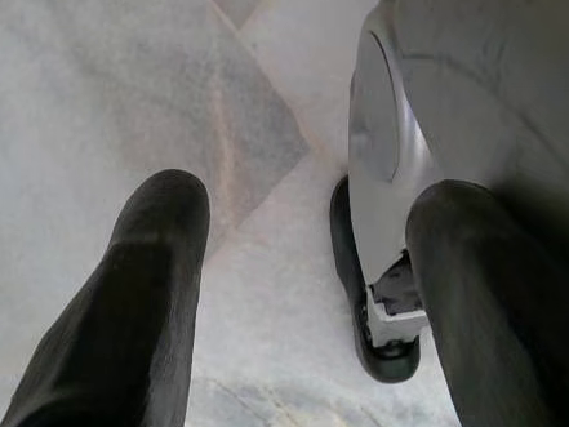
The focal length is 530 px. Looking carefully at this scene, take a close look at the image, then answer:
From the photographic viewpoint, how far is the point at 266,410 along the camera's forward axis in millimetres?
557

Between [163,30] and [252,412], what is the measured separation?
1.316 feet

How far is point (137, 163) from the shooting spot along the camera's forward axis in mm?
536

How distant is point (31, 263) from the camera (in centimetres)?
55.5

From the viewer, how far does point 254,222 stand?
0.536m

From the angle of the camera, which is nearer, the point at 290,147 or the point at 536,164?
the point at 536,164

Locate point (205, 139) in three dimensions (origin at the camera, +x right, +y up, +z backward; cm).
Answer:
(-8.0, 7.4, -52.9)

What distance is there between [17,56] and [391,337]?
462 millimetres

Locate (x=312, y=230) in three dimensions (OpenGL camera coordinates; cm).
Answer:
(2.8, -1.7, -53.4)

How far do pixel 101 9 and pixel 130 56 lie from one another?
5.6cm

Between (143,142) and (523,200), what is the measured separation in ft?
1.591

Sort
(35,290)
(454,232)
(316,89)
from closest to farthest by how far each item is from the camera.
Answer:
(454,232)
(316,89)
(35,290)

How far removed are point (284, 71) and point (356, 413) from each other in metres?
0.355

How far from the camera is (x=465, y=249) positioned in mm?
76

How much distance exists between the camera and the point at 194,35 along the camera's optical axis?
1.695 ft

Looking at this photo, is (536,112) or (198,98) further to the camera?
(198,98)

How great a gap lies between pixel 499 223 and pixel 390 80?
0.391 ft

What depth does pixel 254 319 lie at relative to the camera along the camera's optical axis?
0.547m

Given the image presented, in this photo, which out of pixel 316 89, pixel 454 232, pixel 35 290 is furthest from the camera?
pixel 35 290

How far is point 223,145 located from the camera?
529mm

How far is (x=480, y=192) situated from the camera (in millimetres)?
85

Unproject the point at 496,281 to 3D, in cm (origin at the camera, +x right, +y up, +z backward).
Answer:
(2.7, -0.9, -6.8)

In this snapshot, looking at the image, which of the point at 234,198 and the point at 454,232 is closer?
the point at 454,232
